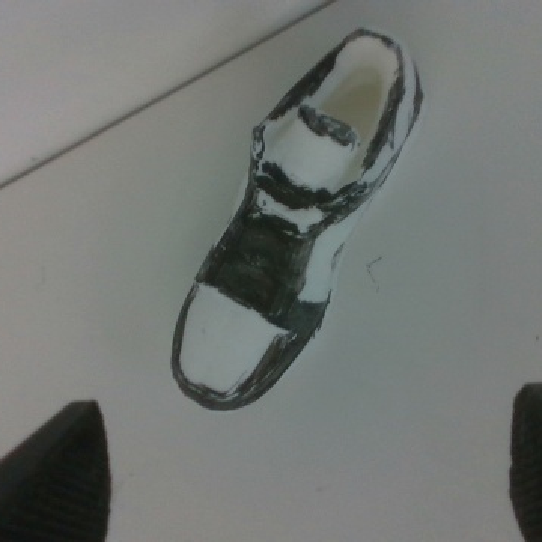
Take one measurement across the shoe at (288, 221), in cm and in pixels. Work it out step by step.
True size ≈ 16.2 cm
Endpoints: (203, 405), (377, 33)
Size in the image = √((377 - 203)² + (405 - 33)²) = 411 px
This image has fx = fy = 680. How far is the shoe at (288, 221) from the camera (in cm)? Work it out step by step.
Depth = focal length × true size / size in the image = 680 × 16.2 / 411 = 26.8 cm
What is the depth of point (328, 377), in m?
0.30
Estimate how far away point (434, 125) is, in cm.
31.1
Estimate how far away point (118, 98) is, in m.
0.32
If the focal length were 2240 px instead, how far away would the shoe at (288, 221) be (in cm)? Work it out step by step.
Depth = focal length × true size / size in the image = 2240 × 16.2 / 411 = 88.3 cm
